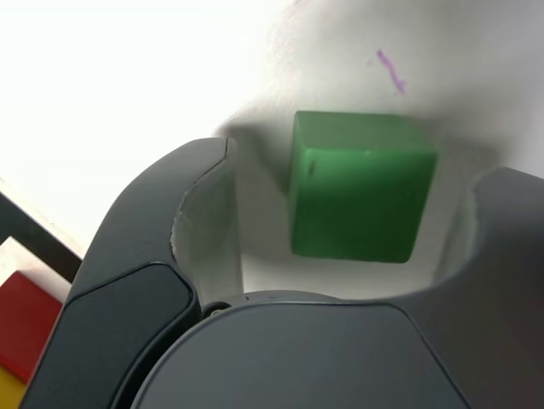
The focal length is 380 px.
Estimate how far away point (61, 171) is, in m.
0.17
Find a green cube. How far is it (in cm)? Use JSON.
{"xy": [362, 173], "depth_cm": 11.1}
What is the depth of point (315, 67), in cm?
14.0
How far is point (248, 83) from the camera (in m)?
0.14
